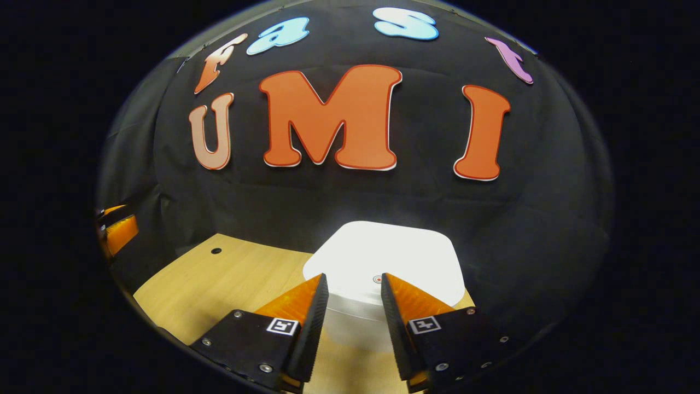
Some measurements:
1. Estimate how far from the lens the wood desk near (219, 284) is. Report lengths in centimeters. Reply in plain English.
The wood desk near (219, 284) sits 36.3 centimeters from the camera.
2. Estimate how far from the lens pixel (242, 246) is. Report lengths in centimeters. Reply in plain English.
Pixel (242, 246) sits 59.0 centimeters from the camera.
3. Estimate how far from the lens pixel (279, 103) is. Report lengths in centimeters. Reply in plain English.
Pixel (279, 103) sits 33.4 centimeters from the camera.
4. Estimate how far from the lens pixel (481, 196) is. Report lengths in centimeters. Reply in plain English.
Pixel (481, 196) sits 39.1 centimeters from the camera.
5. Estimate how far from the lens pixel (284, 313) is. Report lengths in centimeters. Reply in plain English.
Pixel (284, 313) sits 8.0 centimeters from the camera.
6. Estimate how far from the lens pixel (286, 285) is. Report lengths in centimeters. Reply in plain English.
Pixel (286, 285) sits 43.1 centimeters from the camera.
